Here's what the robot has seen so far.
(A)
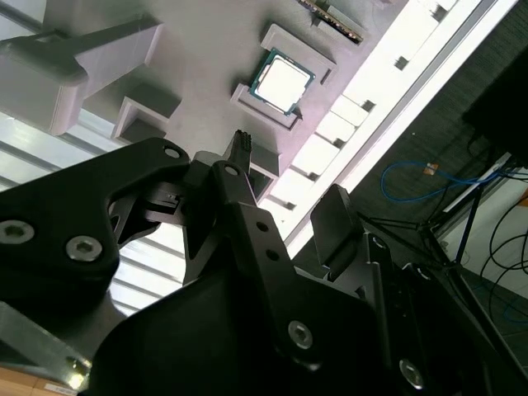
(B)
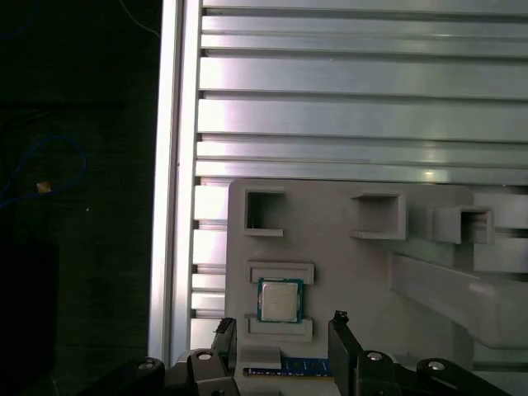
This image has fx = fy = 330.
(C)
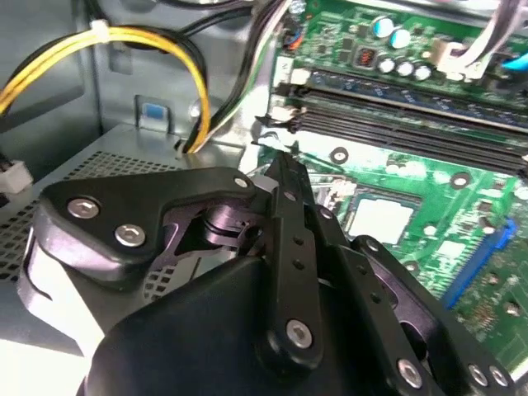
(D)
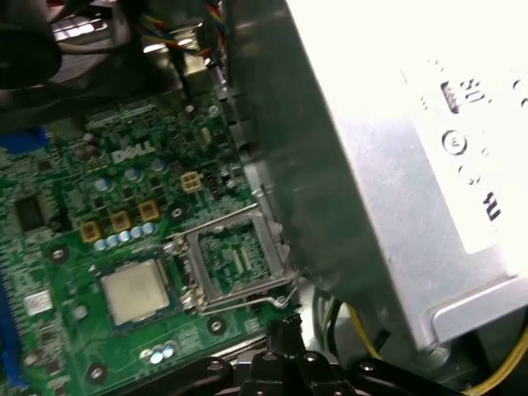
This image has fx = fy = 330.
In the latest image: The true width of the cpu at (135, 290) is 3.4 cm.
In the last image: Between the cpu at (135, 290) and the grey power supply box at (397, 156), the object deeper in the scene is the cpu.
